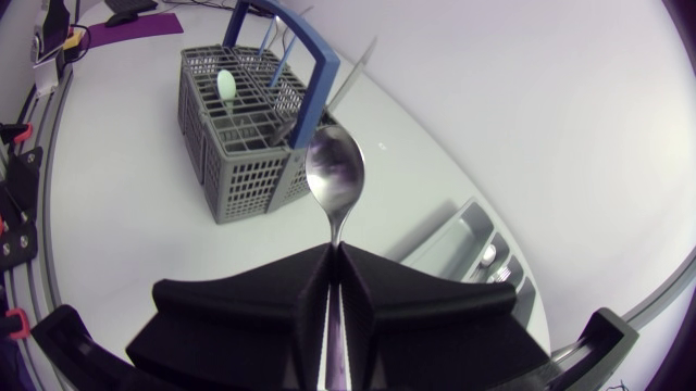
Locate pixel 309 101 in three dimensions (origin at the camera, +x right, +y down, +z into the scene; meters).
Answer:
(-0.023, -0.066, 0.191)

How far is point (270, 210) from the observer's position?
296 mm

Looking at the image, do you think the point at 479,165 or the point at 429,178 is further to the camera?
the point at 479,165

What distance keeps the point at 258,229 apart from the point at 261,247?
2.3 centimetres

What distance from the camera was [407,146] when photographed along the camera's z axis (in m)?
0.596

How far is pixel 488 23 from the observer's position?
485 millimetres

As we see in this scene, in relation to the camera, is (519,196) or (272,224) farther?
(519,196)

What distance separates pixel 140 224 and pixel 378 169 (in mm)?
409

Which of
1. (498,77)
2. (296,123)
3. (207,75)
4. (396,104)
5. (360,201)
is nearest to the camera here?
(296,123)

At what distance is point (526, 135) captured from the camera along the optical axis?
0.519 m

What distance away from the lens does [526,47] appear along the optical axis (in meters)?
0.437

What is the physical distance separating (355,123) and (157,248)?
46.5 cm

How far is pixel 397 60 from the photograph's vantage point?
726mm

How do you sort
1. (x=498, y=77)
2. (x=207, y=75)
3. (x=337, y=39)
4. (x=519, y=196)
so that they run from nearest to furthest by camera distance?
(x=207, y=75) < (x=498, y=77) < (x=519, y=196) < (x=337, y=39)

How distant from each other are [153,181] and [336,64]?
262 millimetres

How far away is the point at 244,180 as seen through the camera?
0.224 meters

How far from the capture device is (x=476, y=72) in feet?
1.860

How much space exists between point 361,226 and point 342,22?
832 millimetres

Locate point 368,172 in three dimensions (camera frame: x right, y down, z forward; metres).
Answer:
(0.056, -0.021, 0.455)

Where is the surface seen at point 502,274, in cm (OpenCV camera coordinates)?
(34.5, 19.1, 40.7)

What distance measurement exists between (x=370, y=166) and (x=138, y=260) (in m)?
0.407

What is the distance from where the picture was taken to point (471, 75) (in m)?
0.582
